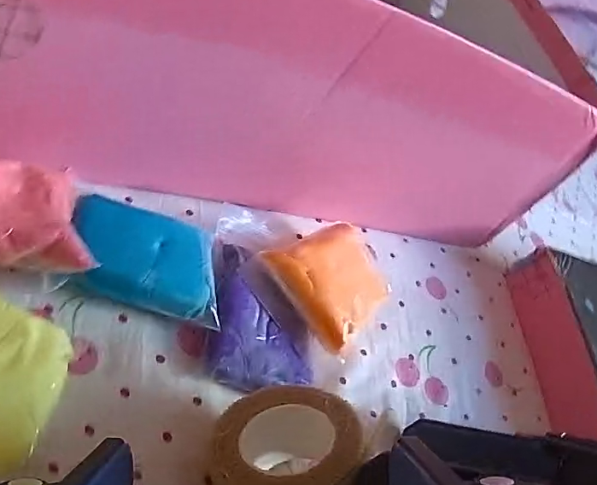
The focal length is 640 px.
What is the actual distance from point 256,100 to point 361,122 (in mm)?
43

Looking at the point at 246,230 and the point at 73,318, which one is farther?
the point at 246,230

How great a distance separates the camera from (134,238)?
8.14 inches

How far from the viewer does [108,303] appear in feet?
0.668

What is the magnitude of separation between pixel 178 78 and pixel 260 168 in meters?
0.059

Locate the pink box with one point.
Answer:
[268,89]

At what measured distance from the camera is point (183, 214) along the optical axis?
246 millimetres

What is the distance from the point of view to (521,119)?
0.250 m

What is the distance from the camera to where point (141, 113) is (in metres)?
0.208

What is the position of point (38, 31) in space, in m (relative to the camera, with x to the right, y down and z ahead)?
(-0.075, -0.063, 0.169)

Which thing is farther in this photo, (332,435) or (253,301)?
(253,301)

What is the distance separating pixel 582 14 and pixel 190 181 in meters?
0.538

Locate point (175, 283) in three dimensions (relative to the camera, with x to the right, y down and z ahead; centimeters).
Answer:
(-4.0, 1.3, 20.5)

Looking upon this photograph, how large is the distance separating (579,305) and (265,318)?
0.174 metres

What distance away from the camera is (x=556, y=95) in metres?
0.241

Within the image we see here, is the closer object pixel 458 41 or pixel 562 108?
pixel 458 41

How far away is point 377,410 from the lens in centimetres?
23.9

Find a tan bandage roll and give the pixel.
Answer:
(289,469)

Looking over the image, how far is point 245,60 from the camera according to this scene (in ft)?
0.651
